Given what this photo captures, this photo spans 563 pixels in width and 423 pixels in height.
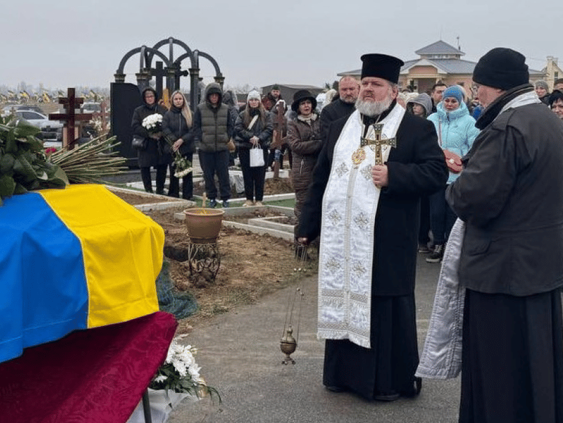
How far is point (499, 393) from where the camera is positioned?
3.95 meters

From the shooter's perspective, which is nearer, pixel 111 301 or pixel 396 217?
pixel 111 301

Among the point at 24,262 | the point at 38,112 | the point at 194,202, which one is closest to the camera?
the point at 24,262

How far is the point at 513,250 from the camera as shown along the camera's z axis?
393 cm

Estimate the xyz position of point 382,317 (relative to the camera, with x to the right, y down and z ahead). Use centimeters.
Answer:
(62, 65, 512)

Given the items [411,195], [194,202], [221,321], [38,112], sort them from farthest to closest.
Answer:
1. [38,112]
2. [194,202]
3. [221,321]
4. [411,195]

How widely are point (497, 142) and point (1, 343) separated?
232 centimetres

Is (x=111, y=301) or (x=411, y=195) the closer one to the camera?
(x=111, y=301)

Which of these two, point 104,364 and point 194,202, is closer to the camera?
point 104,364

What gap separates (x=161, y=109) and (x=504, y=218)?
1136 cm

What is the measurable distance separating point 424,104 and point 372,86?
5.53 metres

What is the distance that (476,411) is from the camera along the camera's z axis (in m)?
4.11

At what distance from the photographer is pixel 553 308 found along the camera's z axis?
4.01 metres

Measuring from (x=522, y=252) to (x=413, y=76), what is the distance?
40539 mm

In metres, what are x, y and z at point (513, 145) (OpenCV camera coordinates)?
(1.09, -0.31, 3.90)

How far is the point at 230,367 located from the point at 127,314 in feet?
7.27

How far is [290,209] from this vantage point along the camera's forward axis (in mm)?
12426

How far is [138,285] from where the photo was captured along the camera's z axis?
12.5 ft

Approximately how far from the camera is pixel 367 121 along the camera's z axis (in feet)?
17.2

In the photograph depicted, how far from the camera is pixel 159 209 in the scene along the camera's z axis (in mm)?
11983

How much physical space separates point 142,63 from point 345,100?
49.1 feet

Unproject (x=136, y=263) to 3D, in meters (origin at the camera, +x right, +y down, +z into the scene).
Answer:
(-0.64, 0.23, 3.81)

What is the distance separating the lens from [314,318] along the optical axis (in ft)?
23.5
